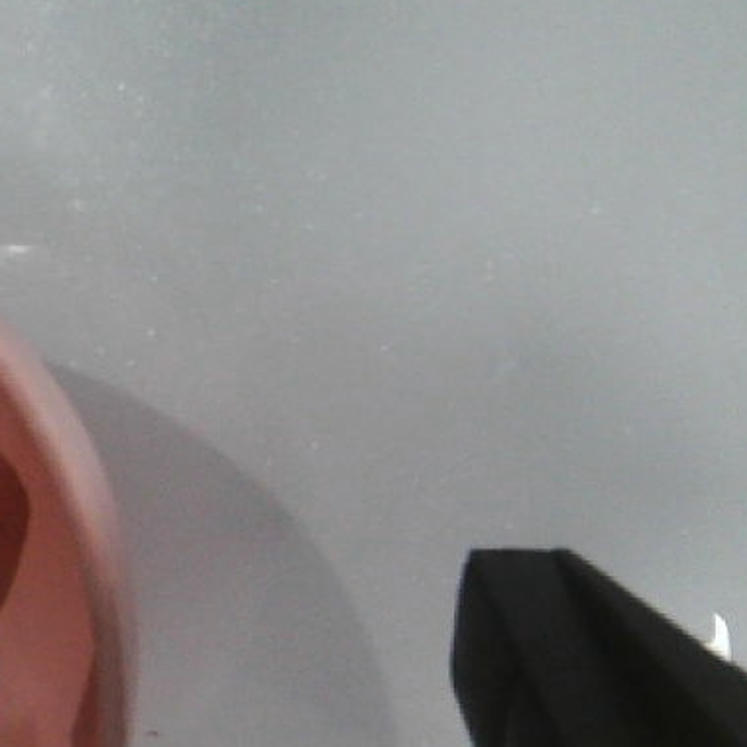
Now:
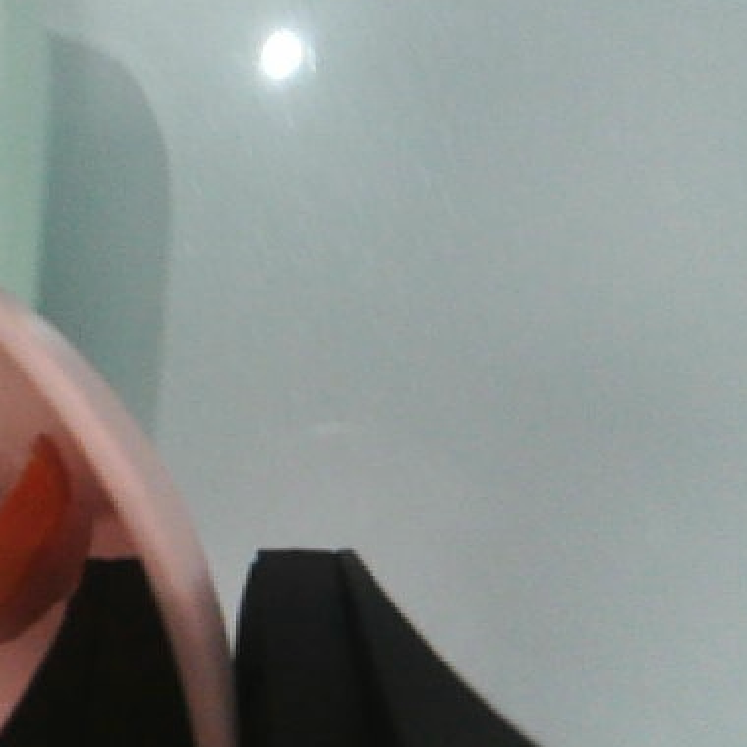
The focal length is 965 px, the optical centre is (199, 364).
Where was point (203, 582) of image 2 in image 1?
moved
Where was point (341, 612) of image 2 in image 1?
on the gripper
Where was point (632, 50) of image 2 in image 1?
out of view
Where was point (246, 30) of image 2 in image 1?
out of view
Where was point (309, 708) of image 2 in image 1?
on the gripper
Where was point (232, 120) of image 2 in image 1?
out of view
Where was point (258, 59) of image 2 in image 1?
out of view
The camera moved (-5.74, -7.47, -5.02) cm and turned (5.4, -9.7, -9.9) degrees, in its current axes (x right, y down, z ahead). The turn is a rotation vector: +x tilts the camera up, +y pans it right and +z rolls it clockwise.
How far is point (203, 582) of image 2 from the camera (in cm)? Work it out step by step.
Same point in image 1: it moved, so can't triangulate
Estimated depth ≈ 8.8 cm
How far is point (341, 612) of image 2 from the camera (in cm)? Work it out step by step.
Same point in image 1: it moves with the camera, so can't triangulate
Estimated depth ≈ 9.6 cm
